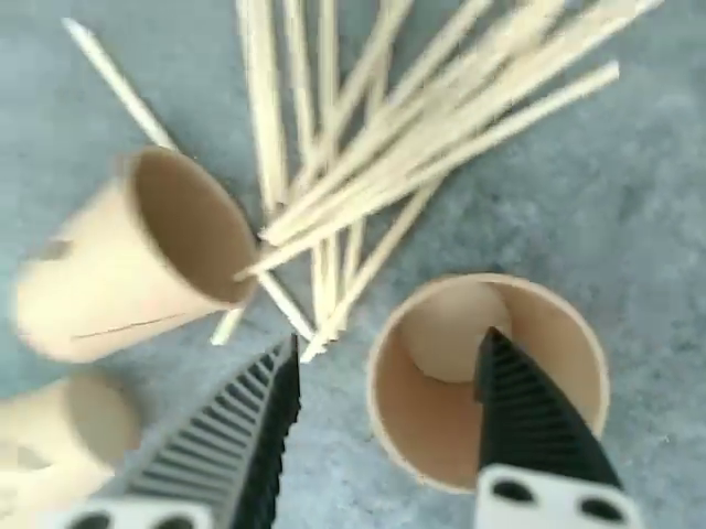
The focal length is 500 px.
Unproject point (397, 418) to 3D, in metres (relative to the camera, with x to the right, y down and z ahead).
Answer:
(0.020, 0.059, 0.183)

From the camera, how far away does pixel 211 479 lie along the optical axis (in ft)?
0.27

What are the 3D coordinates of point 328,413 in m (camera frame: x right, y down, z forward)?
(-0.008, 0.077, 0.248)

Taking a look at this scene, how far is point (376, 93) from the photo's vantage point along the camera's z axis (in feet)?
0.66

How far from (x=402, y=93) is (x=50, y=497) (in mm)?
227

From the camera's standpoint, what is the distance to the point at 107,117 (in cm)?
23.0

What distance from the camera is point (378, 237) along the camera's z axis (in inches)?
8.83

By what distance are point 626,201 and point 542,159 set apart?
3.8 cm

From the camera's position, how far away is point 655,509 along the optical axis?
0.785ft

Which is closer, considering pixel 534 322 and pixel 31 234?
pixel 534 322

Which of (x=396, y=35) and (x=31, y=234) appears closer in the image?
(x=396, y=35)

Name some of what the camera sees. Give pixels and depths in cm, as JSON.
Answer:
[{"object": "counter", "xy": [618, 220], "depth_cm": 20.6}, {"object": "upright paper cup", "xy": [441, 332], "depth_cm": 22.8}, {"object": "tipped cup", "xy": [134, 259], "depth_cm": 17.4}, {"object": "wooden chopsticks", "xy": [441, 132], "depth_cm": 20.0}]

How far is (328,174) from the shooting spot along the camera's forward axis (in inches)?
8.33

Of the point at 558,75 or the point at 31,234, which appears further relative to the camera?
the point at 31,234

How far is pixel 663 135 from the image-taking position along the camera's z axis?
0.641ft

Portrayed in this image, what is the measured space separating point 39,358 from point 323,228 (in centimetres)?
17.9

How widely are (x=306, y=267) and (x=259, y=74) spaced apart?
0.283 ft

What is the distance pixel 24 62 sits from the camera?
22.4 cm
